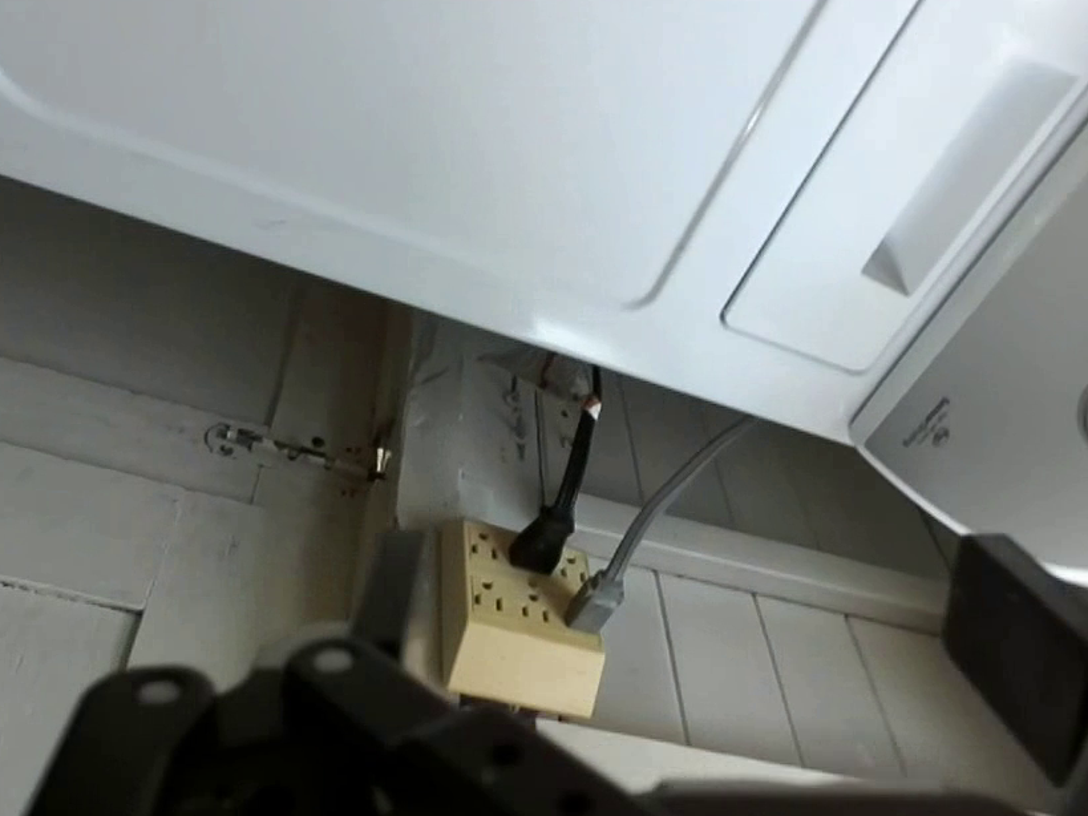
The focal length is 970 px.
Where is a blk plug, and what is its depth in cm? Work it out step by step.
Location: (546, 541)
Endpoints: (527, 570), (556, 505)
Apparent size = sqrt((556 - 527)^2 + (570 - 505)^2) = 71 px
Physical size ≈ 4.2 cm
Depth = focal length * physical size / apparent size = 970 * 4.2 / 71 = 57.4 cm
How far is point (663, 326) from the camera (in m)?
0.510
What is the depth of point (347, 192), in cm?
46.3
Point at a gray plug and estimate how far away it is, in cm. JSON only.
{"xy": [594, 602], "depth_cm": 52.6}
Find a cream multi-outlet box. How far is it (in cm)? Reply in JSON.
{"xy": [525, 659], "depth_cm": 51.9}
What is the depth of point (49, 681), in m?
0.502
